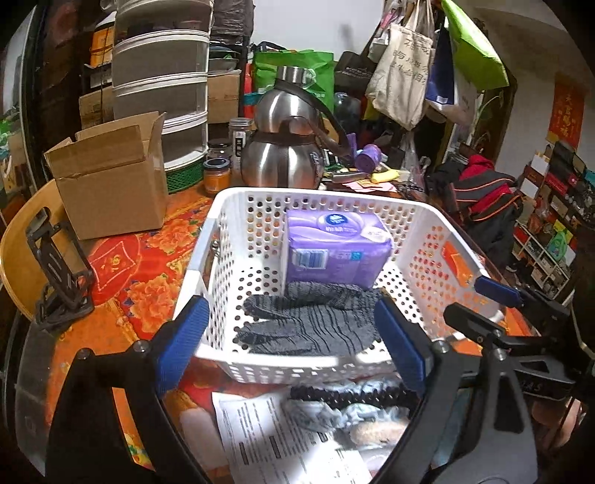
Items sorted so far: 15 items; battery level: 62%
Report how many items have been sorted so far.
So far, 15 items have been sorted.
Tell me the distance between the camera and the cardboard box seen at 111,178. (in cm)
28.0 cm
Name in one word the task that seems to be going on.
Tidying
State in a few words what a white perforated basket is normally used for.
storing or carrying items
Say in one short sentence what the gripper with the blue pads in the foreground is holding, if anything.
The gripper does not appear to be holding anything.
